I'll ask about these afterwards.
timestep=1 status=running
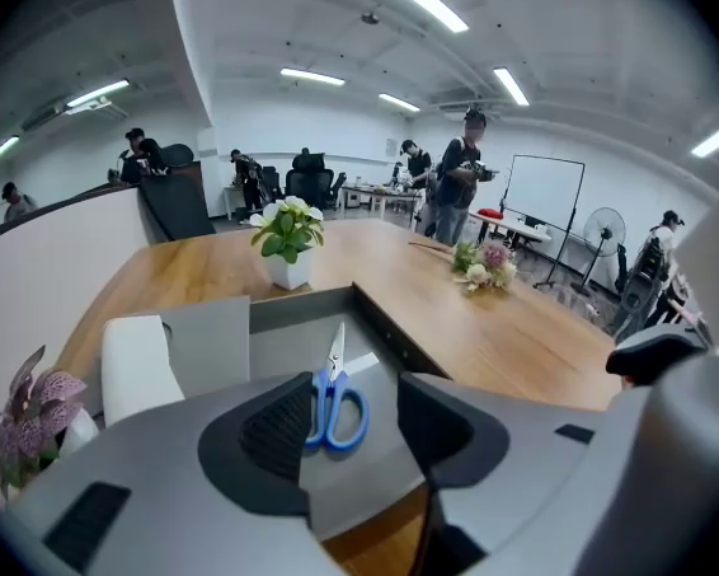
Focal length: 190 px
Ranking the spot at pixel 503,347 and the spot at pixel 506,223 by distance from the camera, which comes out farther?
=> spot at pixel 506,223
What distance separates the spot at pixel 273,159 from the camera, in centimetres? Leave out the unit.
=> 366.5
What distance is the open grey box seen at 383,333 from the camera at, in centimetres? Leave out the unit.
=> 23.8
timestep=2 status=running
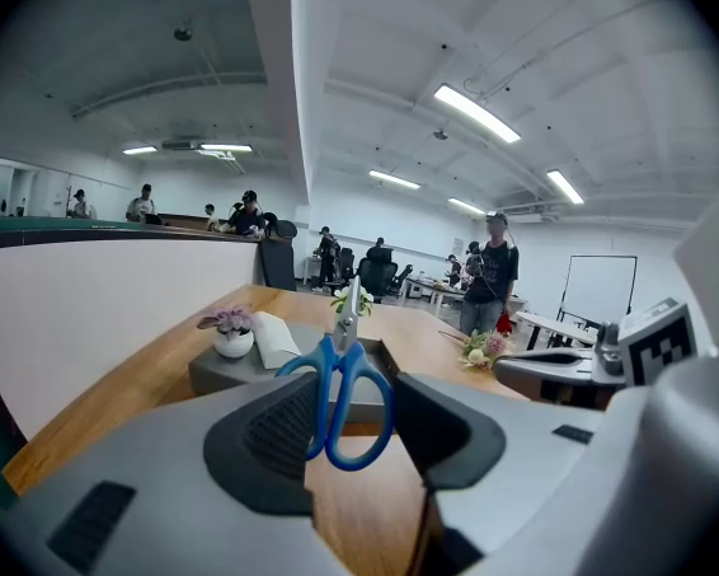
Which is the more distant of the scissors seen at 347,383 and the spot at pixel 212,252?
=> spot at pixel 212,252
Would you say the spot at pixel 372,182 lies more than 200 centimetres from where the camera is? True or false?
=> True.
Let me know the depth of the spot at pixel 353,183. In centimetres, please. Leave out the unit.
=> 485.4
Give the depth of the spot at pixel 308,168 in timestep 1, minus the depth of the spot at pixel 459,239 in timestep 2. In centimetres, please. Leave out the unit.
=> -420.4
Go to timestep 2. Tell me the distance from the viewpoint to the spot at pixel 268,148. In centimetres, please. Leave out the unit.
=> 366.8
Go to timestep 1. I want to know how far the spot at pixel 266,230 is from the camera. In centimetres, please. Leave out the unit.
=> 26.5
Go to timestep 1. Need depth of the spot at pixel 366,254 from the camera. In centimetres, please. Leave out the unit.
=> 48.5
